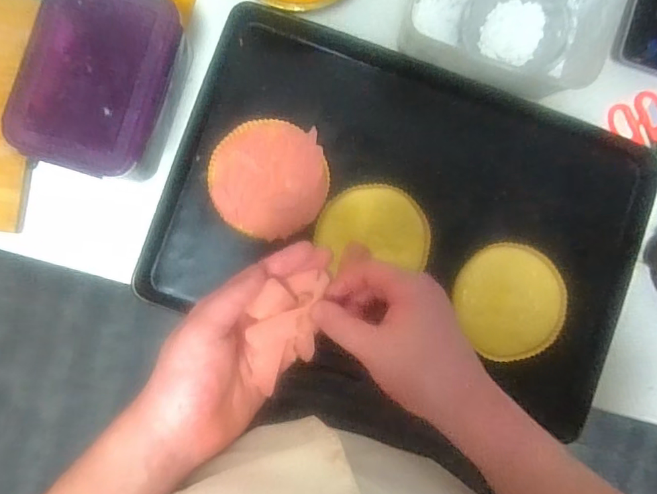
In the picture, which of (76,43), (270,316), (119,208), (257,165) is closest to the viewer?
(270,316)

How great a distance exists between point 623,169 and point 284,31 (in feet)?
1.586

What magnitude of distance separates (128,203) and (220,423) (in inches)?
17.30

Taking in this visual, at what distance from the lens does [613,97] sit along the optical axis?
2.585ft

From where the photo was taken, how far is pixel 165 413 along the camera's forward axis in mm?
311

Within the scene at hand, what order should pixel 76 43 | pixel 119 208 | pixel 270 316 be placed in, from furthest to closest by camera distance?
pixel 119 208 > pixel 76 43 > pixel 270 316

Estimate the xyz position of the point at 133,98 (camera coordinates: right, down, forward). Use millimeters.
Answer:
(-210, -160, 512)

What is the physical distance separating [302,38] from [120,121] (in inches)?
10.74

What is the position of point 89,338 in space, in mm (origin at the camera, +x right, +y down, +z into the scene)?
(-704, 268, 1410)

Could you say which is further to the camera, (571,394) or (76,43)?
(571,394)

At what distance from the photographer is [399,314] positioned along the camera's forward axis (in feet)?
1.164

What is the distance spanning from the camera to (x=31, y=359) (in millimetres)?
1420

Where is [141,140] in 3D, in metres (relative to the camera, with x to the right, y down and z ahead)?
(-0.207, -0.117, 0.526)

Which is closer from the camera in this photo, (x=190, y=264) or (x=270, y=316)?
(x=270, y=316)

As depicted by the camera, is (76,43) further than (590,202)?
No

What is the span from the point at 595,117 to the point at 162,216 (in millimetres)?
724

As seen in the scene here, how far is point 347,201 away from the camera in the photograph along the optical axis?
24.05 inches

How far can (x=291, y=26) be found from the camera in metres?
0.628

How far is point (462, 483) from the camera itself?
36.3 centimetres

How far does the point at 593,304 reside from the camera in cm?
64.8

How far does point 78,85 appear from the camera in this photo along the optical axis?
0.501m

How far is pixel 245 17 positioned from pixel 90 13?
0.183 metres

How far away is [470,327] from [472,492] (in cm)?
29.9
